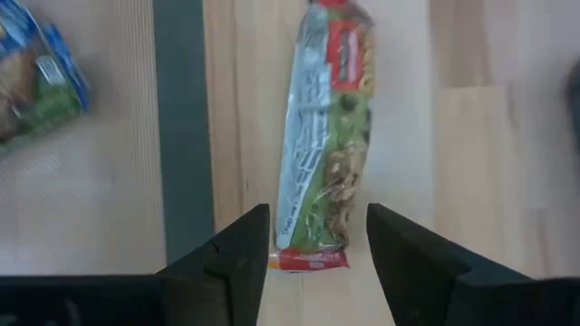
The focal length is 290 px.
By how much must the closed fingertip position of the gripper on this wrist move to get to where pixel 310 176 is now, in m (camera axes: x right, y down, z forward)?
(-0.002, -0.014, 0.024)

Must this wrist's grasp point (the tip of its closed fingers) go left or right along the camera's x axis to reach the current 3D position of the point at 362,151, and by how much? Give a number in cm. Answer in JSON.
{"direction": "right", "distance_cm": 2.1}

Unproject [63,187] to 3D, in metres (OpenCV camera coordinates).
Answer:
(-0.121, 0.012, 0.156)

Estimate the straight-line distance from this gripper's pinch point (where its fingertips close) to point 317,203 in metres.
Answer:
0.02

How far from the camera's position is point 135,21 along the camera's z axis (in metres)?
0.15

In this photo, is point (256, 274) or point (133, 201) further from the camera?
point (133, 201)

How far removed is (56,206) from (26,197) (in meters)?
0.02

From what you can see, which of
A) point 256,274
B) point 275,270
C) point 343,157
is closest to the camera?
point 256,274

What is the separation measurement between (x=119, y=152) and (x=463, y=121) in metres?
0.18

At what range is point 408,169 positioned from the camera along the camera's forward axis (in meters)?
0.15

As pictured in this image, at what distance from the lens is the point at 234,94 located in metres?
0.15

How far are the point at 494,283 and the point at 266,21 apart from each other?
0.15m

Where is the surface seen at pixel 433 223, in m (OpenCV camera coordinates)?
(0.073, 0.030, 0.150)

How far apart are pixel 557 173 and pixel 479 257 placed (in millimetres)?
124

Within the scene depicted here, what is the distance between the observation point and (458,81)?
15.0 centimetres

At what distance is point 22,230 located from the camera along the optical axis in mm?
156

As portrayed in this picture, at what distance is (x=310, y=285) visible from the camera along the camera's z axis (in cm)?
15.2

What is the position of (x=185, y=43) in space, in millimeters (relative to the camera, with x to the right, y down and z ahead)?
(-56, -64, 154)

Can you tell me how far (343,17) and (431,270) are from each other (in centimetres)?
10.7

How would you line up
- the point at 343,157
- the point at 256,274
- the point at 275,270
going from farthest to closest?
the point at 275,270, the point at 343,157, the point at 256,274

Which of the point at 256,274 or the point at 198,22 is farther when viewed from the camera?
the point at 198,22

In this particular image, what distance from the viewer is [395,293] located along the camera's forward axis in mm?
84

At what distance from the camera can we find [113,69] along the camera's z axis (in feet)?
0.51

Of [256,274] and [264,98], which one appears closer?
[256,274]

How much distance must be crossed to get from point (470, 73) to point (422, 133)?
0.129ft

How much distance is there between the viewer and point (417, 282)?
0.236ft

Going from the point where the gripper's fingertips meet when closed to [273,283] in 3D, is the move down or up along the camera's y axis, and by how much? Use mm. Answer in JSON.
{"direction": "down", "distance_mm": 43}
